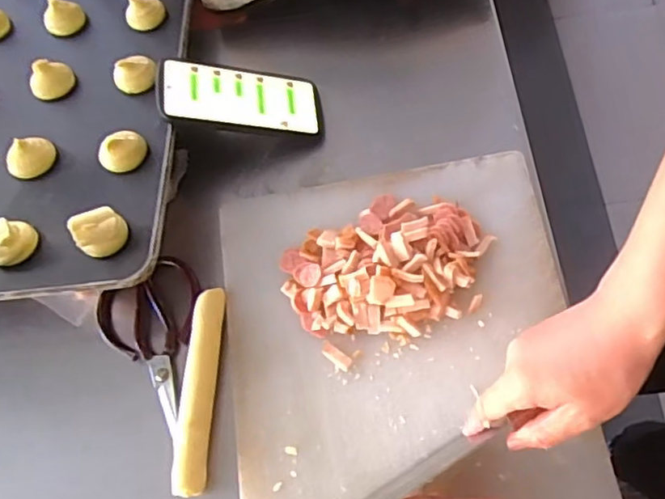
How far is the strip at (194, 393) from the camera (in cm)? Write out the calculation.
Opposite edges: (209, 289), (186, 498)
Actual span across the line of sight ≈ 19.7 cm
Span in the image = √((209 - 186)² + (498 - 289)²) = 210 px
Focal length ≈ 600 px
Depth = focal length · actual span / span in the image = 600 · 19.7 / 210 = 56.3 cm
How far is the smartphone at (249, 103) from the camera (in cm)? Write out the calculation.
Opposite edges: (156, 87), (320, 109)
Actual span across the line of sight ≈ 17.8 cm
Span in the image = √((320 - 156)² + (109 - 87)²) = 165 px
Depth = focal length · actual span / span in the image = 600 · 17.8 / 165 = 64.7 cm
